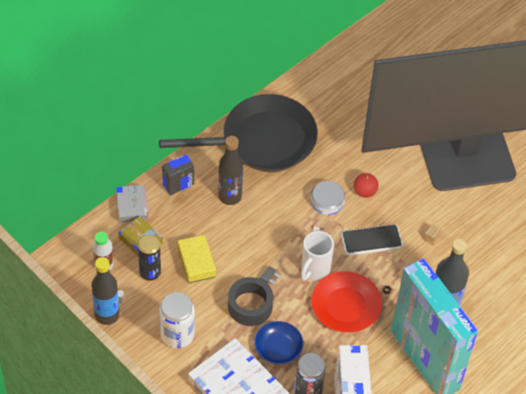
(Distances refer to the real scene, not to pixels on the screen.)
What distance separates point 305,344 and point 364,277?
229mm

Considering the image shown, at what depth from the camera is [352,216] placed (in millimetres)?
3922

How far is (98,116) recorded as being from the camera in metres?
4.972

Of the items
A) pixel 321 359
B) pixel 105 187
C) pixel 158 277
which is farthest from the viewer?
pixel 105 187

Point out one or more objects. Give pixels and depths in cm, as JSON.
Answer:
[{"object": "box", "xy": [136, 232], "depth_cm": 383.7}, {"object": "bottle", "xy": [104, 294], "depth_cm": 360.9}]

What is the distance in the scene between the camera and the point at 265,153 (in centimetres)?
401.6

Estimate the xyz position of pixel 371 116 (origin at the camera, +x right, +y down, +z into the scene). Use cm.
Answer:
(25.9, -19.4, 377.9)

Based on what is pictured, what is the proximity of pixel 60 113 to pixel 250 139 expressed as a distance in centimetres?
112.0

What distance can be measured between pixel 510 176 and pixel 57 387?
4.094ft

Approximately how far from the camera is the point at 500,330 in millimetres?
3755

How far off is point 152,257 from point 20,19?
68.13 inches

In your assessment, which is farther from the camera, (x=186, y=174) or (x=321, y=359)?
(x=186, y=174)

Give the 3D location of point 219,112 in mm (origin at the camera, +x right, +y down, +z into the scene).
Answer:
(-139, -266, 4996)

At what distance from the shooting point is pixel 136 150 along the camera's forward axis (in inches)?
193.01

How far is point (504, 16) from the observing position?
14.122 ft

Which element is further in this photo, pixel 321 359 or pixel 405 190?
pixel 405 190

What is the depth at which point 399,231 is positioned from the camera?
3.891m

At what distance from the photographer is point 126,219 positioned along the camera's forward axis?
3.878 metres
